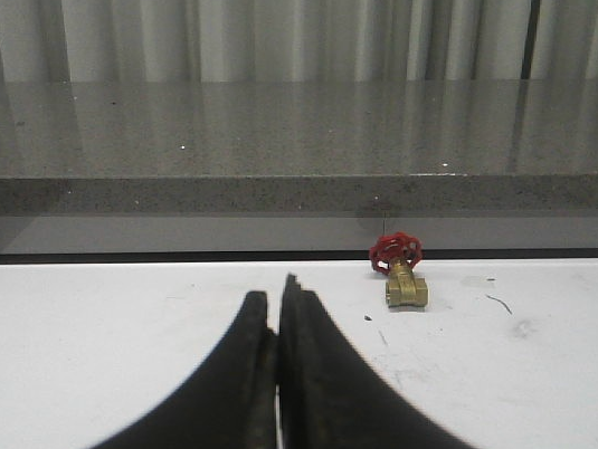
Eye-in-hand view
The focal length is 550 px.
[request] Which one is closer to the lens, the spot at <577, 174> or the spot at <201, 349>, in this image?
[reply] spot at <201, 349>
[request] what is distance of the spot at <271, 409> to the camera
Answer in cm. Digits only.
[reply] 9
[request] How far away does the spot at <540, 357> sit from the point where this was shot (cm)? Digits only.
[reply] 44
